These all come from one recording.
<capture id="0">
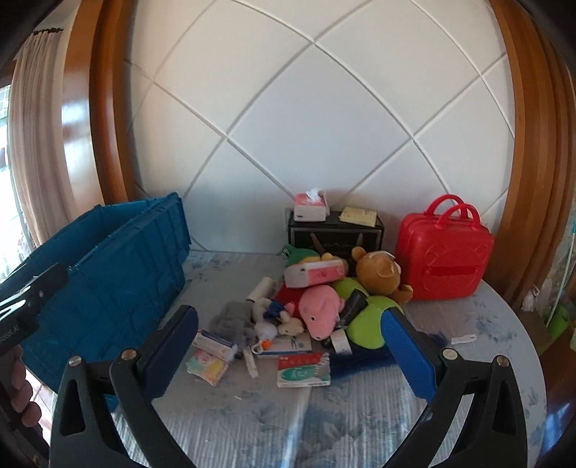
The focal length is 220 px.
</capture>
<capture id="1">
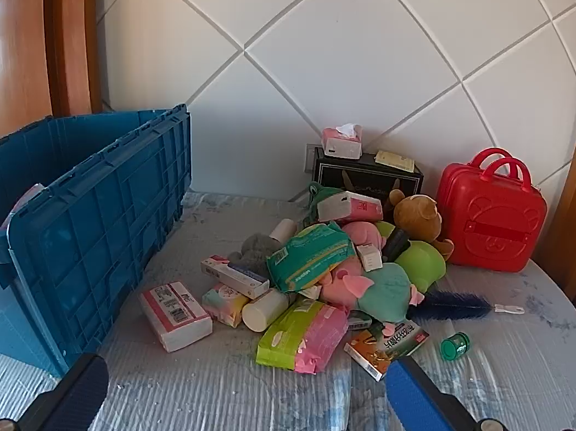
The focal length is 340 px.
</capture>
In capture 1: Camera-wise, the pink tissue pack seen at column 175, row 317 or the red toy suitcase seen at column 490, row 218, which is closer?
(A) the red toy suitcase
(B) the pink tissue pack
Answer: (B)
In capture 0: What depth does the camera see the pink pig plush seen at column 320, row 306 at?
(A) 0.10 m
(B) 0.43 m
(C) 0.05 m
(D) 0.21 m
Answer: (B)
